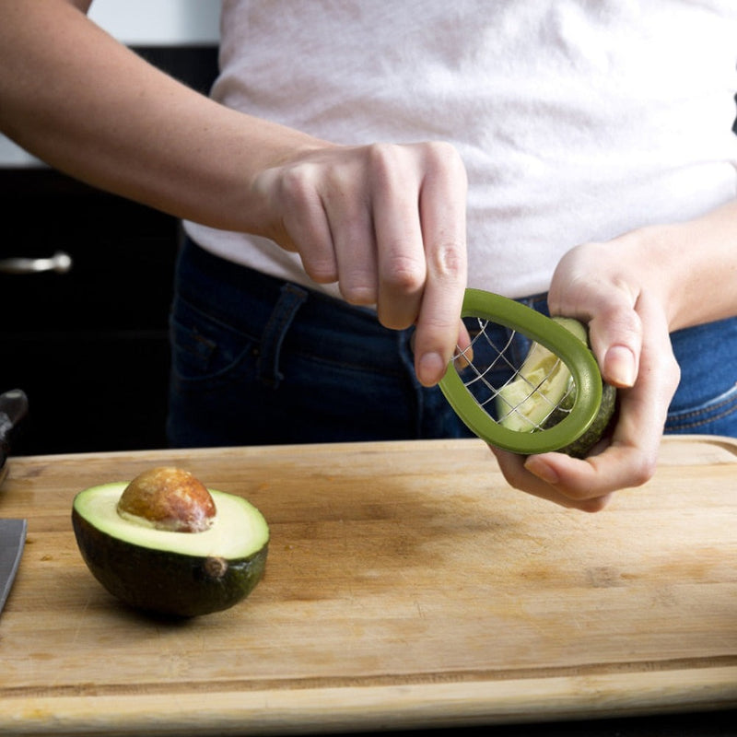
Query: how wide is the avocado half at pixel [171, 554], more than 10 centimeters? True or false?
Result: false
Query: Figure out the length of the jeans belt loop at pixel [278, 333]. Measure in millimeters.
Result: It comes to about 62 millimeters.
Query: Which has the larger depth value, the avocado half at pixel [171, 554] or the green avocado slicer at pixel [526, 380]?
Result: The more distant is the green avocado slicer.
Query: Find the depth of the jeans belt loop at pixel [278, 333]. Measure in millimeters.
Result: About 918 millimeters from the camera.
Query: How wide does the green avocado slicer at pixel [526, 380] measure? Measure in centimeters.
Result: About 7.9 centimeters, judging by the image.
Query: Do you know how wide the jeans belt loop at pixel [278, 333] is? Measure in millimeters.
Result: About 14 millimeters across.
